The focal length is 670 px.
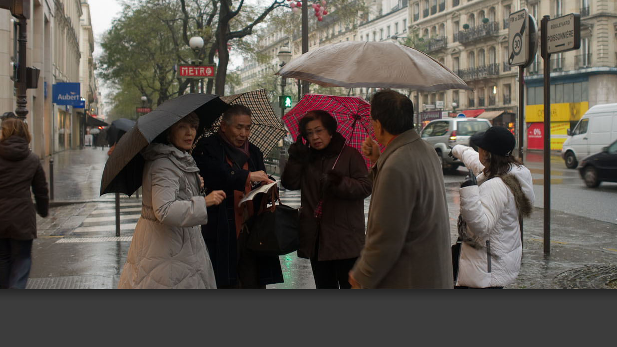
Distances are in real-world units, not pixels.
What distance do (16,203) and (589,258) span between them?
5593mm

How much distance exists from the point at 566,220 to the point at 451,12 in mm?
15269

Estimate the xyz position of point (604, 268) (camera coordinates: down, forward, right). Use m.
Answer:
(0.92, 6.41, 2.84)

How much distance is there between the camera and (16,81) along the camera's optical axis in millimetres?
7480

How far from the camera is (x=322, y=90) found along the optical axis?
21951 mm

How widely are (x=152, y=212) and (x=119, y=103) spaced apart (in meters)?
51.1

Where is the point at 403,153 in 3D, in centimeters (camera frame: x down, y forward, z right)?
(-9, 303, 43)

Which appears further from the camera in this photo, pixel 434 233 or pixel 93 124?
pixel 93 124

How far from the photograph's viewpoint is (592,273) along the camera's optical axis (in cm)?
626

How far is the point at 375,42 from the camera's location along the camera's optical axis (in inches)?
171

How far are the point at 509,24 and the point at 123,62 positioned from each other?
95.8 feet

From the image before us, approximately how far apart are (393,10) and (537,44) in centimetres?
1676

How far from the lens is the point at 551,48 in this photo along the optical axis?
672cm

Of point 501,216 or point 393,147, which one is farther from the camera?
point 501,216

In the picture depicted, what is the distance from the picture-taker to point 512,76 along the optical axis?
93.9ft

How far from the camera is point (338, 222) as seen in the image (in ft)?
13.8

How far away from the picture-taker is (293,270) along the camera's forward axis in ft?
22.5

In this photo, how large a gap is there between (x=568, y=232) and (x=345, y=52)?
5863mm

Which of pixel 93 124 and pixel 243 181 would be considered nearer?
pixel 243 181

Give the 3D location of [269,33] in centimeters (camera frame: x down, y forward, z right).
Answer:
(-520, 2474, -146)

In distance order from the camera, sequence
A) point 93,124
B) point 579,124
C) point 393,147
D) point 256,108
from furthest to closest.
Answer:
point 93,124
point 579,124
point 256,108
point 393,147

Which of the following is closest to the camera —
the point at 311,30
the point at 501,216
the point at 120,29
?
the point at 501,216

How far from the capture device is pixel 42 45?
1980cm
